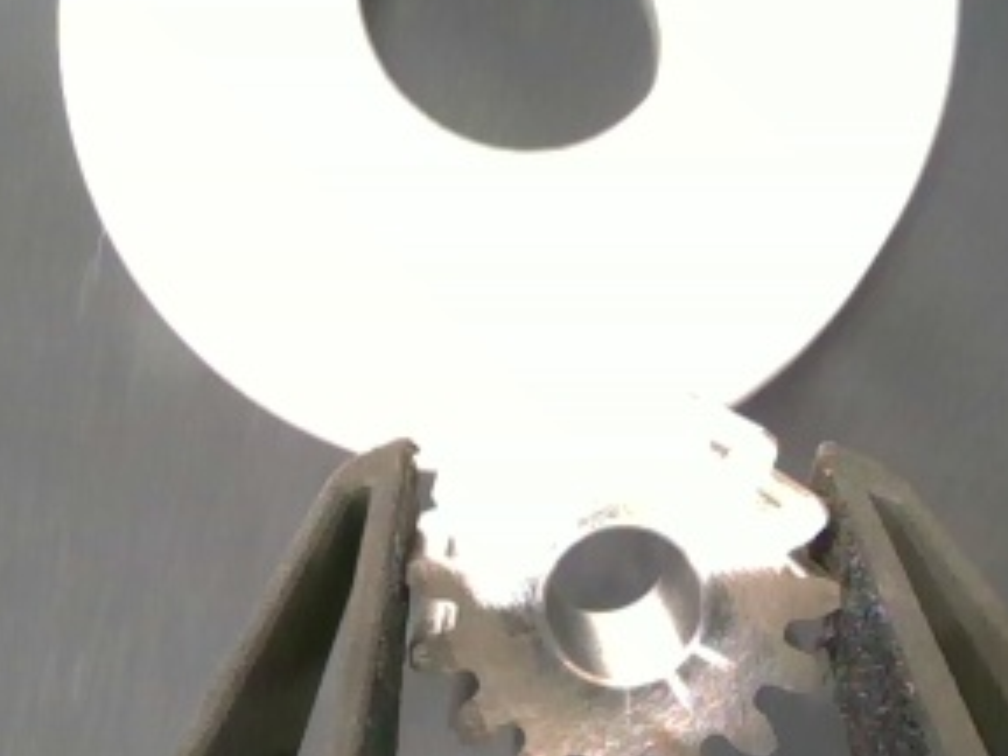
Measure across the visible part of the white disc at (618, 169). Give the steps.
Physical size ~ 13.5 cm
Endpoints: (85, 169), (918, 169)
Apparent size = 918 - 85 = 833 px
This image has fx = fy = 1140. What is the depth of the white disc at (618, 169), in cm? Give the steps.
Distance = focal length * physical size / apparent size = 1140 * 13.5 / 833 = 18.5 cm
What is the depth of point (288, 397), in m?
0.18
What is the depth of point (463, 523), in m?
0.11
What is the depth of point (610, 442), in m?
0.11
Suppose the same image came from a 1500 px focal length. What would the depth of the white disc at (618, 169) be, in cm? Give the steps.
Distance = focal length * physical size / apparent size = 1500 * 13.5 / 833 = 24.3 cm
